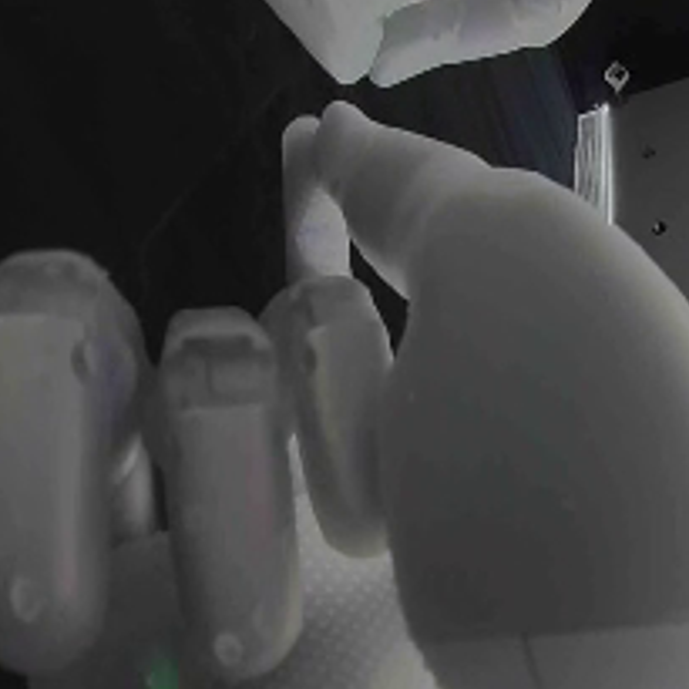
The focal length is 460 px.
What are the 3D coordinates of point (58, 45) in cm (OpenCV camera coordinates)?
(-35.4, -27.0, 43.8)

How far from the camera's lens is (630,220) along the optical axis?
1668mm

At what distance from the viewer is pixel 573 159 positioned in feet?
6.739

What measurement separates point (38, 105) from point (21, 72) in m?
0.038

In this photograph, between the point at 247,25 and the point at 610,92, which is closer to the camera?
the point at 247,25

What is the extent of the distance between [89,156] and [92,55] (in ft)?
0.343

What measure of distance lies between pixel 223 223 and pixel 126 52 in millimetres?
235

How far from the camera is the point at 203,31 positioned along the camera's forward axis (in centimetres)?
59.1

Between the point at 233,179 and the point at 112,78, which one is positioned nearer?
the point at 112,78

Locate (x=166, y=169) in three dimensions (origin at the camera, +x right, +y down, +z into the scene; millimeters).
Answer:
(-242, -180, 565)

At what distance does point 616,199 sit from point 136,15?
2004mm

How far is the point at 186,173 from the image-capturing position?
58.7 cm

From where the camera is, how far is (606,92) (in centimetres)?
213.6

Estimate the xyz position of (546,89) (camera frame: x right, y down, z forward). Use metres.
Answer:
(0.939, -0.954, 1.830)

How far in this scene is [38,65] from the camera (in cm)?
42.3

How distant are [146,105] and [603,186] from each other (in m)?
2.040

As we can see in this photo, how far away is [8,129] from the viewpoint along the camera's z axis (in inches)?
15.95

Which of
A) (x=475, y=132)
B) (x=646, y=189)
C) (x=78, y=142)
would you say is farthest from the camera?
(x=646, y=189)

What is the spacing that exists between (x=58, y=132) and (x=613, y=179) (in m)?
2.194

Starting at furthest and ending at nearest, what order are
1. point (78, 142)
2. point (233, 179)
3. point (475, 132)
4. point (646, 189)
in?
point (646, 189), point (475, 132), point (233, 179), point (78, 142)

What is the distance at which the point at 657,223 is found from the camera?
5.166 feet

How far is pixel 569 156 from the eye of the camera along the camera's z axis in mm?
2011

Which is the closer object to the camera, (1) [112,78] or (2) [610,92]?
(1) [112,78]
